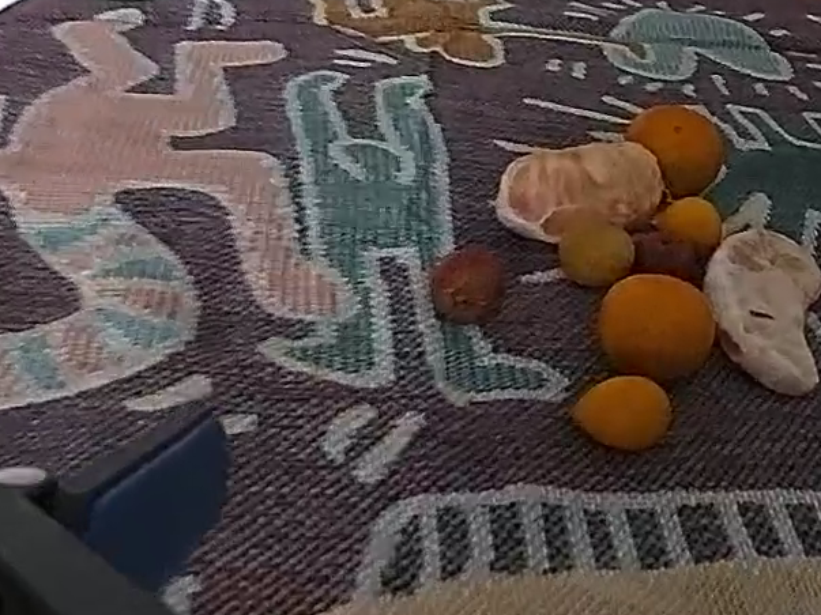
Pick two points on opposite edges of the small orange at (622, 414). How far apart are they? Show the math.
True size ≈ 3.0 cm
Endpoints: (571, 414), (671, 414)
Size in the image = 671 - 571 = 100 px
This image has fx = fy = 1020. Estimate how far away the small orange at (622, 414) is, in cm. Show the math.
Depth = focal length * true size / size in the image = 1020 * 3.0 / 100 = 30.6 cm
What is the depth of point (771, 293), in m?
0.360
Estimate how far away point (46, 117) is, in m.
0.417
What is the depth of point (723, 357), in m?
0.345
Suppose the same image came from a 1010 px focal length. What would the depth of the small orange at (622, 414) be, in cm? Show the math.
Depth = focal length * true size / size in the image = 1010 * 3.0 / 100 = 30.3 cm
